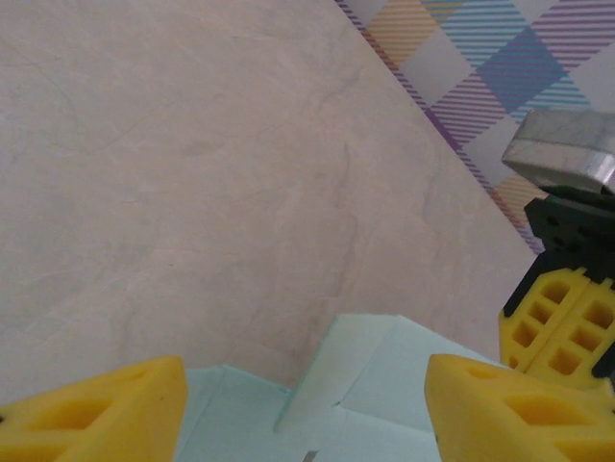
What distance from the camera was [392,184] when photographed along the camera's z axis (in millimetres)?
430

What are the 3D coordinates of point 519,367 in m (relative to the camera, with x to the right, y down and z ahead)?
(0.096, 0.060, 0.166)

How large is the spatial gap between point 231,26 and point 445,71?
1.272ft

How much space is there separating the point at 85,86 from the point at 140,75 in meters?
0.045

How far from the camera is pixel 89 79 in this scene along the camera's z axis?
0.255m

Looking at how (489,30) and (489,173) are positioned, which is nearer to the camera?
(489,30)

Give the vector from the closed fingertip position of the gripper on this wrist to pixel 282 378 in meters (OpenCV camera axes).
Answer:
(-0.013, 0.058, 0.148)

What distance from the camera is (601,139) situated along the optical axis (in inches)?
4.87

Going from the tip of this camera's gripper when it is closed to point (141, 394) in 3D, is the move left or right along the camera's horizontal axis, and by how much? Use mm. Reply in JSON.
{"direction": "left", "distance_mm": 31}

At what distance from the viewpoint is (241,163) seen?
30.5 cm

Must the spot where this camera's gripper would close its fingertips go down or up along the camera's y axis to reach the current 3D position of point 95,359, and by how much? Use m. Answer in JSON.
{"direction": "down", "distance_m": 0.028}

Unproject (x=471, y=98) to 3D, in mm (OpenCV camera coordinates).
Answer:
(276, -217, 610)

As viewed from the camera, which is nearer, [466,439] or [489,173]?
[466,439]

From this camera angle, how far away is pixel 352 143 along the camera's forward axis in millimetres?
418

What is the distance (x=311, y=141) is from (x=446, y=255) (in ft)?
0.662

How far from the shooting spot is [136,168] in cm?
24.6

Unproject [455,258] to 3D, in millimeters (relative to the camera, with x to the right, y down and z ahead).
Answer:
(179, 30, 439)

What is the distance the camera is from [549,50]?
532mm

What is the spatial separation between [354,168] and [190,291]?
0.759ft

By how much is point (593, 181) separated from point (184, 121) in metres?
0.258

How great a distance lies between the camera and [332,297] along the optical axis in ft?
0.975

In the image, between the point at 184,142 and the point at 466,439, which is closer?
the point at 466,439

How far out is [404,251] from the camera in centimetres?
38.3

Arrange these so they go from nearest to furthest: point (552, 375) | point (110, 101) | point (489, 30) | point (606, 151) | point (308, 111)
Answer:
point (606, 151), point (552, 375), point (110, 101), point (308, 111), point (489, 30)

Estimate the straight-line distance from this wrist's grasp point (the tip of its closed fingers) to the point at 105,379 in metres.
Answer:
0.044

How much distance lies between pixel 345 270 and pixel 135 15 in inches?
10.78

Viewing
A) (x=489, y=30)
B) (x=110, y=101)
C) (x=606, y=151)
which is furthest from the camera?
(x=489, y=30)
